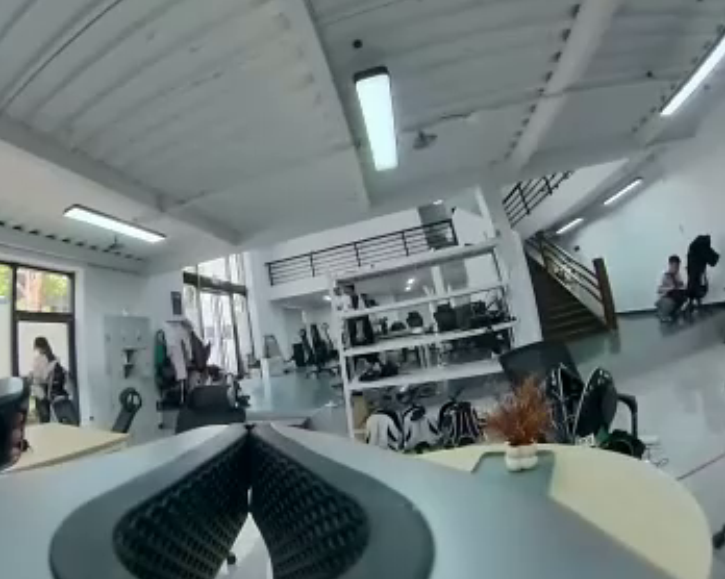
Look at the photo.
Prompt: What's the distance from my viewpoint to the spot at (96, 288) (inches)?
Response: 132.0

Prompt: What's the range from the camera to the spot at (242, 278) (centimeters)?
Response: 568.9

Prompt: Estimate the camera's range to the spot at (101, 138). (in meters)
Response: 1.583

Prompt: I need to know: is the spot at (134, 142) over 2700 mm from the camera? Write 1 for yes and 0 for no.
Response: 0

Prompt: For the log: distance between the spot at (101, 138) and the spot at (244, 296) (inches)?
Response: 170.9

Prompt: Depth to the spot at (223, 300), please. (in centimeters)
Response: 542.8

